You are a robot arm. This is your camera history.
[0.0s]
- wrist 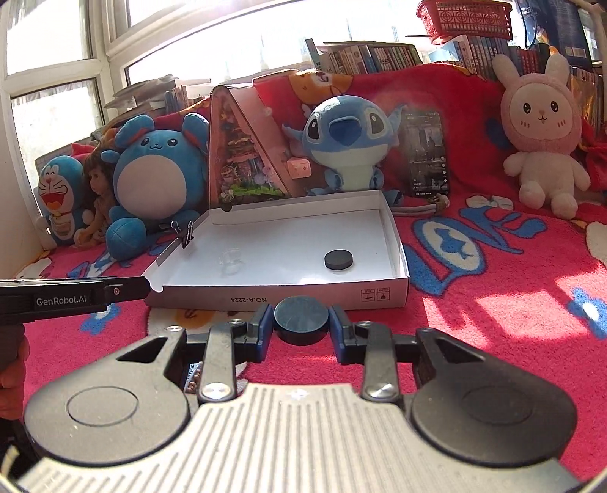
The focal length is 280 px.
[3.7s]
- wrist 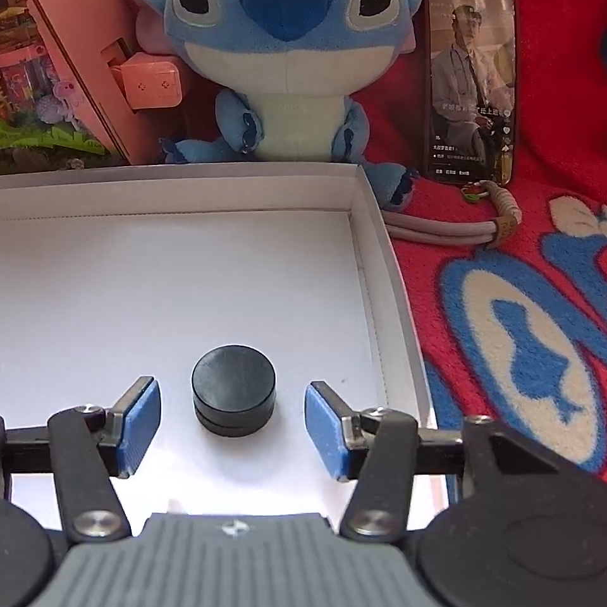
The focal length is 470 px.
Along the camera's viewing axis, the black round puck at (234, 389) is 7.0 inches out.
